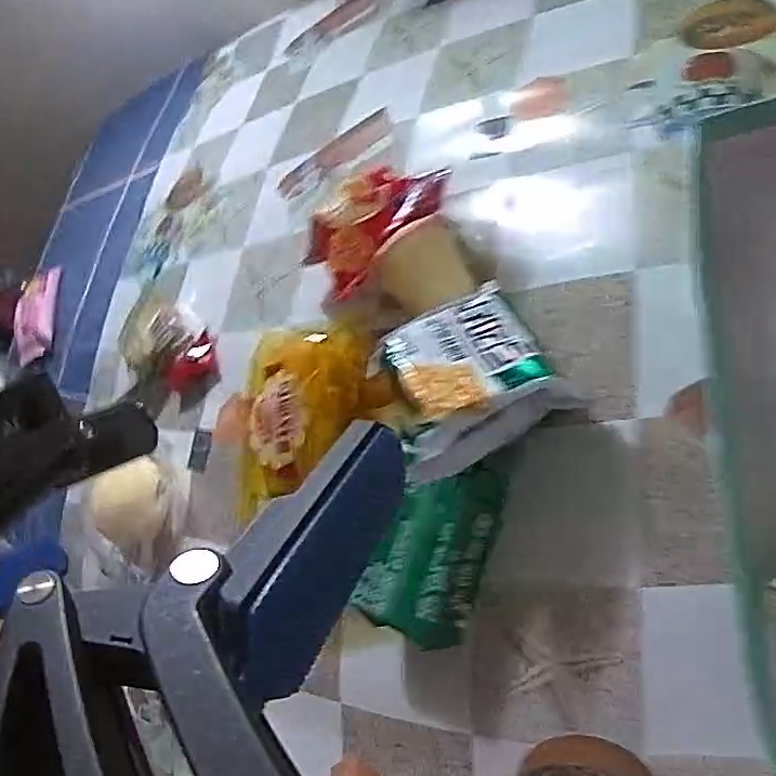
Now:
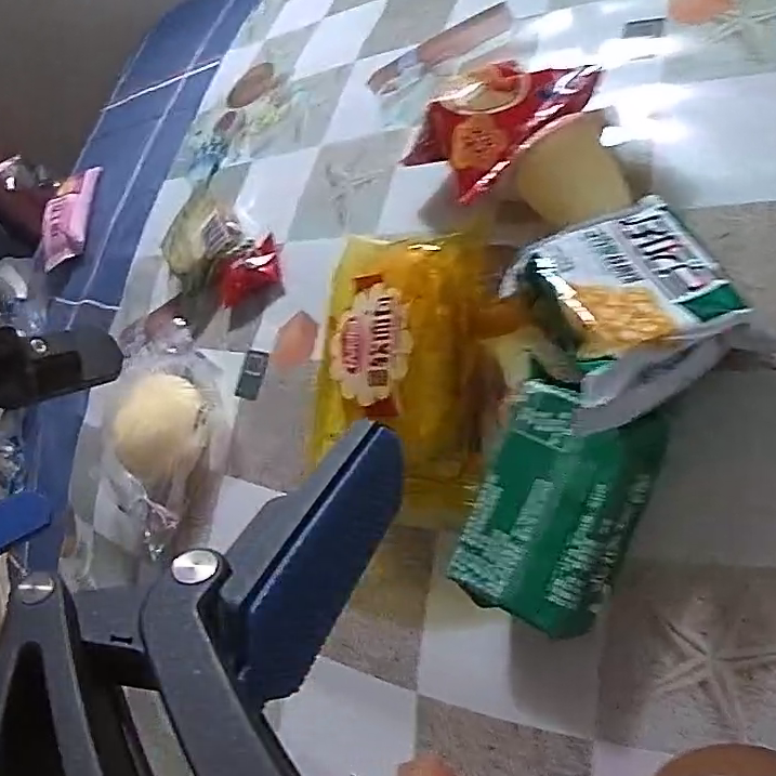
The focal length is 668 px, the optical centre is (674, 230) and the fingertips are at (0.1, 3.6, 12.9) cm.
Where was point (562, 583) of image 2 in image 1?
[425, 602]
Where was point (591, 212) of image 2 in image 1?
[439, 301]
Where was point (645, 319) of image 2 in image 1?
[462, 390]
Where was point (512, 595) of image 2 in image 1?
[390, 614]
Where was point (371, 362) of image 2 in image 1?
[278, 434]
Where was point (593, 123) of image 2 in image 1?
[438, 225]
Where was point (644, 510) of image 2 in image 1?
[493, 541]
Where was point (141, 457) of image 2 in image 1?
[114, 525]
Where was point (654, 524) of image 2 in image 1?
[502, 553]
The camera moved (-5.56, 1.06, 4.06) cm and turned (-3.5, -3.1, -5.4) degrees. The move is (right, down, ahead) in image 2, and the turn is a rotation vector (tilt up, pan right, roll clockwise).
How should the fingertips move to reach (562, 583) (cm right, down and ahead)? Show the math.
Same point in image 1: (425, 602)
Lens distortion: too large to triangulate
Estimated depth ≈ 16.4 cm
Right of the camera ≈ -3.1 cm
Down from the camera ≈ 9.8 cm
From the fingertips = (right, down, depth) − fingertips = (-3.1, 9.8, 16.4) − (0.1, 3.6, 12.9) = (-3.2, 6.2, 3.5) cm
If I closed now, would that point be between the fingertips? no
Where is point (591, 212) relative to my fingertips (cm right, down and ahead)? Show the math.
Same point in image 1: (439, 301)
Lens distortion: too large to triangulate
Estimated depth ≈ 22.9 cm
Right of the camera = (x − centre x) × depth / focal length = (591 − 674) × 22.9 / 668 = -2.8 cm
Down from the camera = (y − centre y) × depth / focal length = (212 − 230) × 22.9 / 668 = -0.6 cm
From the fingertips = (right, down, depth) − fingertips = (-2.8, -0.6, 22.9) − (0.1, 3.6, 12.9) = (-2.9, -4.2, 10.0) cm
If I closed now, would that point be between the fingertips? no
